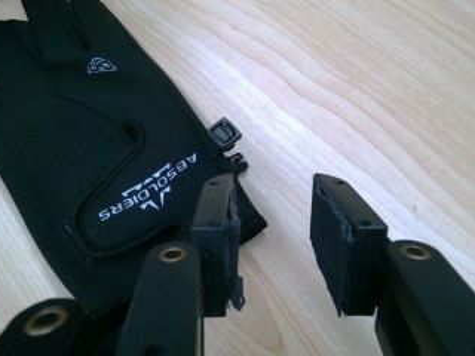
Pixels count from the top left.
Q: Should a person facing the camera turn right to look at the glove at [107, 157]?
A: Yes
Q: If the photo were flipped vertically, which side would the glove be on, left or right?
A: Left
